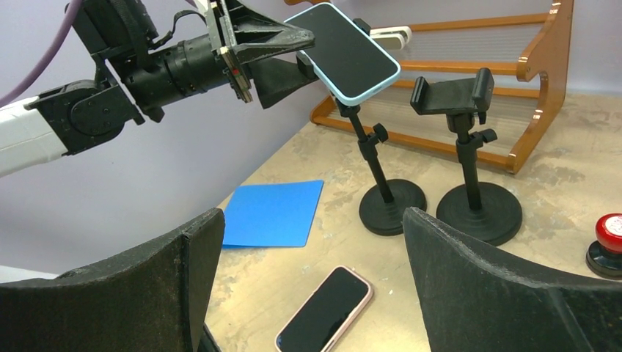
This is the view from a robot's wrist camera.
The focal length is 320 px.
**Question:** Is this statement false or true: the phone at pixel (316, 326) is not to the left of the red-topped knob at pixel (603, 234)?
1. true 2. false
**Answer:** 2.

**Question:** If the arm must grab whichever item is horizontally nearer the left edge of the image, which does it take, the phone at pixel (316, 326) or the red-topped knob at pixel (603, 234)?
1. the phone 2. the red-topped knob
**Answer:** 1.

